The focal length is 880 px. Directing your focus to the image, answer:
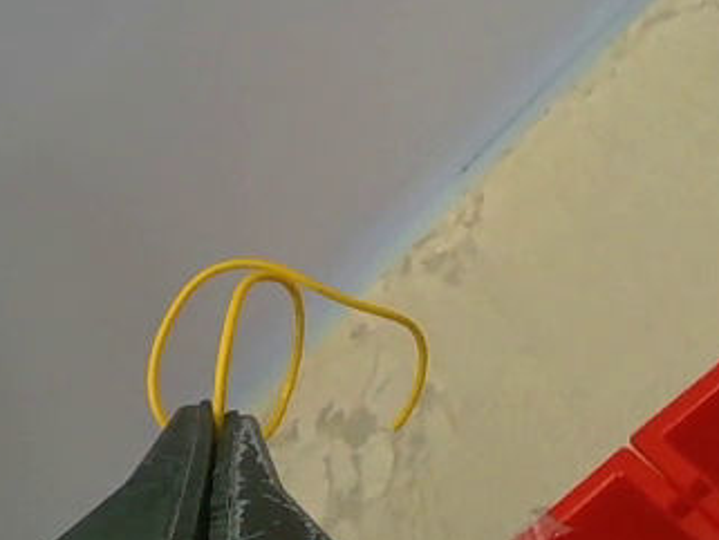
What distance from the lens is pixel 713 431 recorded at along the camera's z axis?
1.153 feet

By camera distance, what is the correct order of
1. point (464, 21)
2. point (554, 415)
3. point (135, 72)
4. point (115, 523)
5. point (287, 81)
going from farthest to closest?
point (464, 21) → point (287, 81) → point (135, 72) → point (554, 415) → point (115, 523)

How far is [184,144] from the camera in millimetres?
546

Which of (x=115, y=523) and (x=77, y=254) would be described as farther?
(x=77, y=254)

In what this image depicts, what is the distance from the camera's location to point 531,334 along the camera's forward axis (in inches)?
20.08

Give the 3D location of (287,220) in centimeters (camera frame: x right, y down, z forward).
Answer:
(-5.0, -3.4, 60.0)

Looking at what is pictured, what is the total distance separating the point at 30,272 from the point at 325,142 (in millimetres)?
211

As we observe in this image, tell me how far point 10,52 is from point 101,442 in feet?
0.894

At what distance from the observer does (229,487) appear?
0.345ft

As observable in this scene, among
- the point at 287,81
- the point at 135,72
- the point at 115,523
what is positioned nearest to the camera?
the point at 115,523

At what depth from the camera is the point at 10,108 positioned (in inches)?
19.23

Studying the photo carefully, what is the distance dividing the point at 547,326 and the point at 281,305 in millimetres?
197

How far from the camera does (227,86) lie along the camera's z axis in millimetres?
545

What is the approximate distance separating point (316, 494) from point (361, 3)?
30.9 centimetres

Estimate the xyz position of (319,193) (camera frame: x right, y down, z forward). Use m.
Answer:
(-0.029, -0.052, 0.603)

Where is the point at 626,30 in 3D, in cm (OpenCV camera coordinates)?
(18.2, -16.5, 62.8)

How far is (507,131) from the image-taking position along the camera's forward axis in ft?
2.076

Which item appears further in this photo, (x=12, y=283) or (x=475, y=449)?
(x=12, y=283)

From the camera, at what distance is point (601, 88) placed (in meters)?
0.606

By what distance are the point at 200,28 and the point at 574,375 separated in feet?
0.967

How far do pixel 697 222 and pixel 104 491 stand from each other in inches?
16.82

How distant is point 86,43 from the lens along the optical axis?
49.5 centimetres

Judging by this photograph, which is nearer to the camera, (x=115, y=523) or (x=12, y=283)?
(x=115, y=523)
